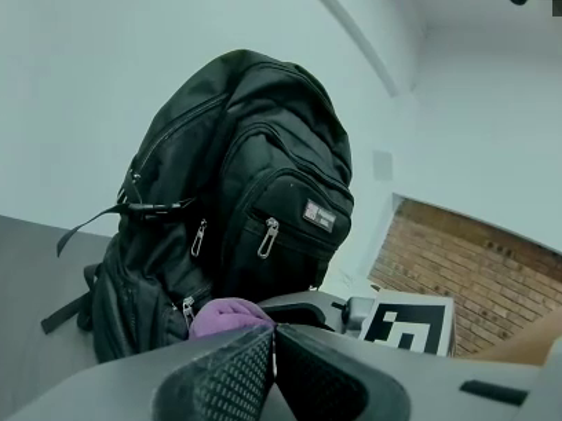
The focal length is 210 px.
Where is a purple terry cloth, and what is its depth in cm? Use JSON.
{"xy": [230, 312], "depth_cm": 20.8}
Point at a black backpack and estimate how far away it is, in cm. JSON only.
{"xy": [236, 202], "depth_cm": 20.4}
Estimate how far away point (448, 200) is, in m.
1.125
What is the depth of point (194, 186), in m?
0.237
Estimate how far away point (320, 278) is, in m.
0.291
